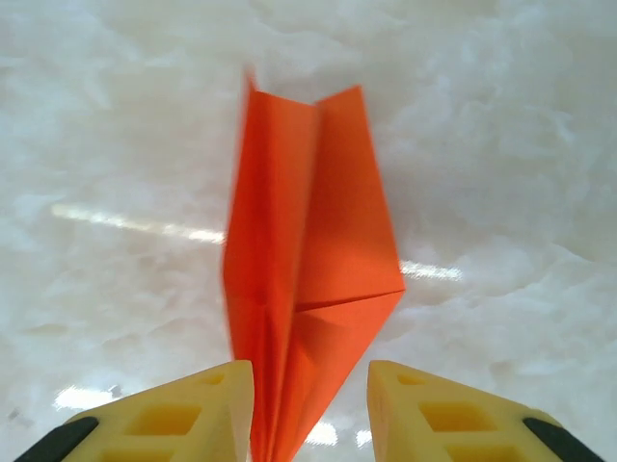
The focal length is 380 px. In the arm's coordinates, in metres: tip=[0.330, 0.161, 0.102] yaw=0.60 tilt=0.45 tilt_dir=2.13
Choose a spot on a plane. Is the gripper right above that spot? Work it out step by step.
Plane: at (308, 249)
Spot straight below the gripper: (306, 307)
Error right in the picture ≈ 0.001 m
Error up in the picture ≈ 0.028 m
Picture right, in the arm's axes = (cos(yaw), sin(yaw)) = (cos(0.60), sin(0.60)) = (0.825, 0.565)
Picture up, in the arm's axes = (-sin(yaw), cos(yaw)) = (-0.565, 0.825)
Move = error right × picture right + error up × picture up = 0.001 × (0.825, 0.565) + 0.028 × (-0.565, 0.825) = (-0.015, 0.024) m
Target = tip + move = (0.330, 0.161) + (-0.015, 0.024) = (0.315, 0.185) m
Distance to move = √((-0.015)² + 0.024²) = 0.028 m
Lined up (within 0.02 m)? 0.028 ≥ 0.02, so no
